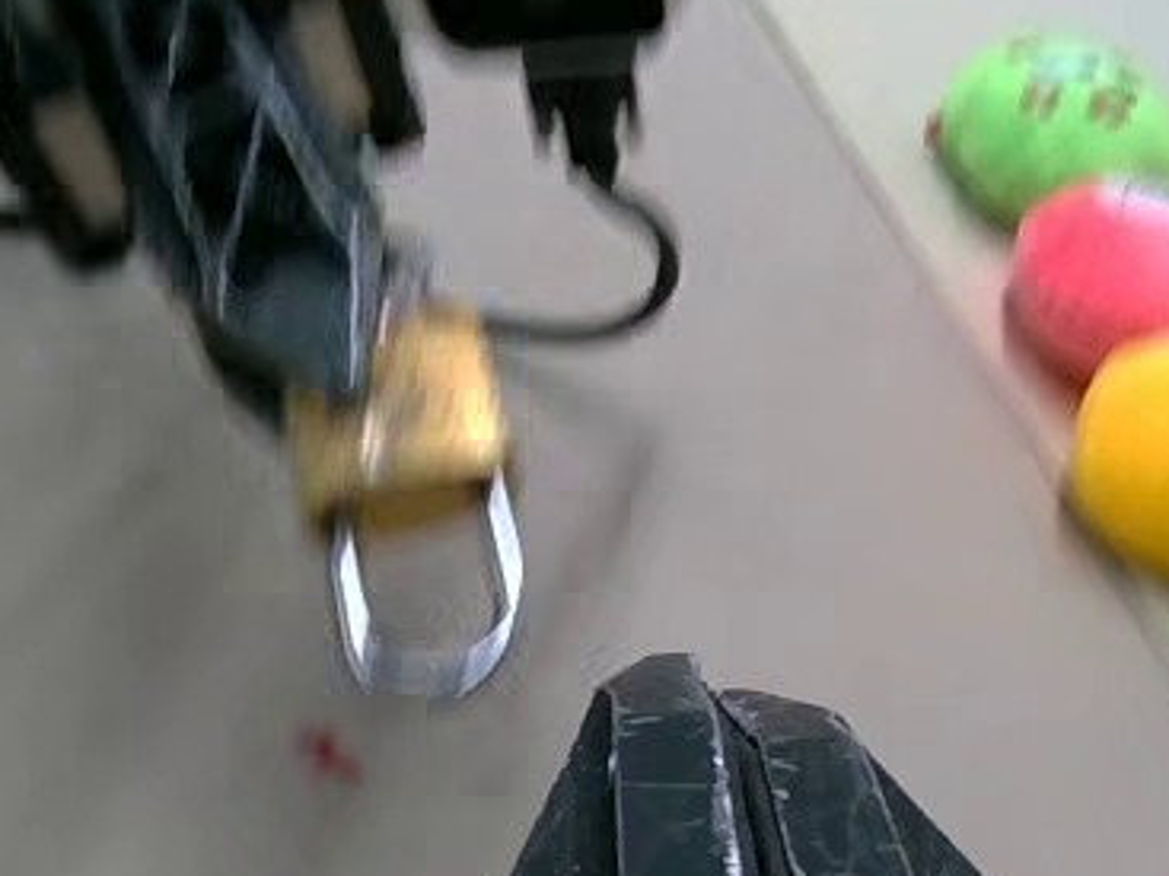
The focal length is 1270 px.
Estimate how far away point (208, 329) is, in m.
0.149
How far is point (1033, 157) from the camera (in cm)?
42.5
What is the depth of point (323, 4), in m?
0.181
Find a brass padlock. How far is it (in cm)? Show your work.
Location: (409, 460)
Edges: (323, 530), (508, 484)
Apparent span = √((508 - 323)² + (530 - 484)²) = 191 px
Actual span ≈ 2.1 cm
Distance = focal length × actual span / apparent span = 1270 × 2.1 / 191 = 14.0 cm
